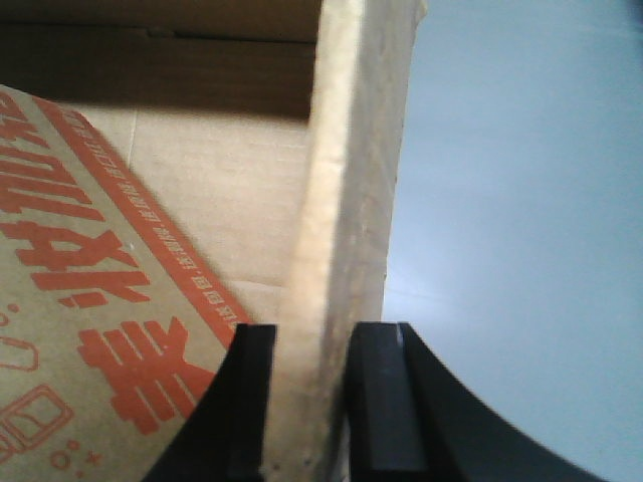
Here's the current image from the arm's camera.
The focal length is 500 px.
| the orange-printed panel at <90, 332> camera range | 169 mm |
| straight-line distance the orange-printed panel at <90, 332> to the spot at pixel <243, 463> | 121 mm |
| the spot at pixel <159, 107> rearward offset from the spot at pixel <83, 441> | 155 mm |
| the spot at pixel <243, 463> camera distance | 69 mm |
